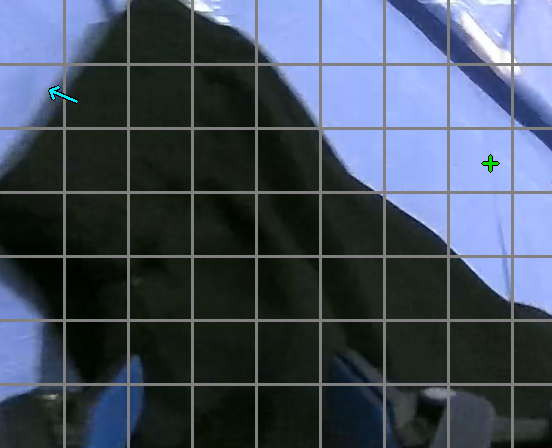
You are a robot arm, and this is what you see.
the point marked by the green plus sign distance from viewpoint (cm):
51
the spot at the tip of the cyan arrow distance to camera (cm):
24
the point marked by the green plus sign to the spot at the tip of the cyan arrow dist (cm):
39
